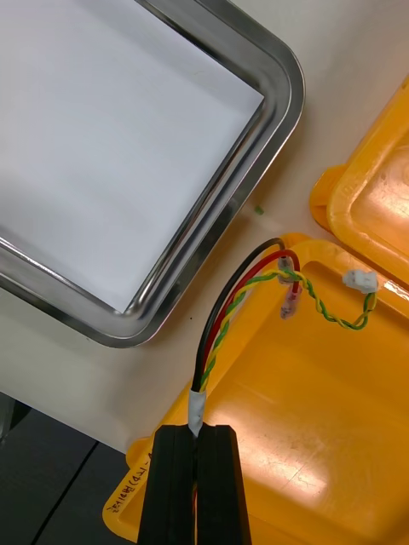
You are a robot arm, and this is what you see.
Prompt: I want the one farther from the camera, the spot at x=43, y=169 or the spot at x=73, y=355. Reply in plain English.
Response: The spot at x=73, y=355, I'd say.

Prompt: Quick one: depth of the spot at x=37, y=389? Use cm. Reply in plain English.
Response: Roughly 33.4cm.

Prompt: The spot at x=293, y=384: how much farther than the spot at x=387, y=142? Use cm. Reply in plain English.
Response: The spot at x=293, y=384 is 12.1cm farther back.

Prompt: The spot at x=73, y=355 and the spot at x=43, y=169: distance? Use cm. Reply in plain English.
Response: roughly 17.1cm

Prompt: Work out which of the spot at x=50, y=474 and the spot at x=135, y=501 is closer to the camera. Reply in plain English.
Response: The spot at x=135, y=501 is closer to the camera.

